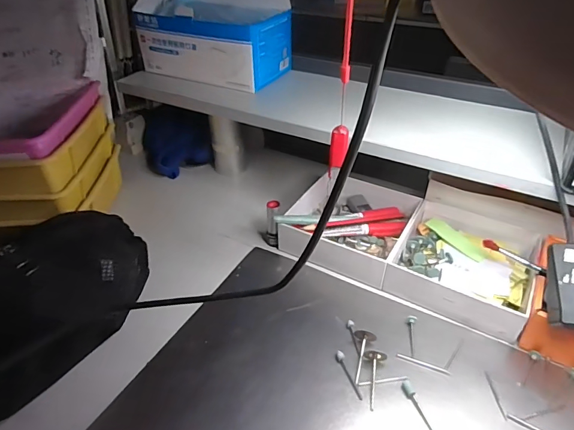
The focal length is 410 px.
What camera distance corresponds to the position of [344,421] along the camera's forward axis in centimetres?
32.5

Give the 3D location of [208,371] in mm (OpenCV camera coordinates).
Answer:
(-71, 140, 363)

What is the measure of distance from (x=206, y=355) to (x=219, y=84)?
0.35 meters

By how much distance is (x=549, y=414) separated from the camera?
324 mm

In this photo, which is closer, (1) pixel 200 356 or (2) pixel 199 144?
(1) pixel 200 356

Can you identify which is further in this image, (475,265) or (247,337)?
(475,265)

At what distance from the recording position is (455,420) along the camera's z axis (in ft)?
1.05

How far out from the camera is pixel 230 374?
0.36m

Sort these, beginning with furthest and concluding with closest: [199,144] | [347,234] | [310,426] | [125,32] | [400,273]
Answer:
[199,144], [125,32], [347,234], [400,273], [310,426]

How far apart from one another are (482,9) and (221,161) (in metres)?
0.49

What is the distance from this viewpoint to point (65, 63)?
19.75 inches

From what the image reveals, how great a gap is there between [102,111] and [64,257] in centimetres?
22.5

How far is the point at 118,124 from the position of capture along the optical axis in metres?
0.66

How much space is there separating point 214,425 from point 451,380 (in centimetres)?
20.3

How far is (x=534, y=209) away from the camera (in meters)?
0.44

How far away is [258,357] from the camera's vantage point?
0.37m

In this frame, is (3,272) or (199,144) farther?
(199,144)

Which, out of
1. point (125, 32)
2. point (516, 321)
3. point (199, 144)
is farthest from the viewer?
point (199, 144)

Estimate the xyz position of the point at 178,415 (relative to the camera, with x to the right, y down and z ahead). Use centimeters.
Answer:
(-8.8, 16.3, 33.0)

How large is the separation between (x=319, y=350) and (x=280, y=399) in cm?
5.8

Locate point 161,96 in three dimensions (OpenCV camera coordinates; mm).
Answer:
(-177, -168, 573)

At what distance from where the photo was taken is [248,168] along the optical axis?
2.085 feet

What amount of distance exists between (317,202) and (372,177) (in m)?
0.11
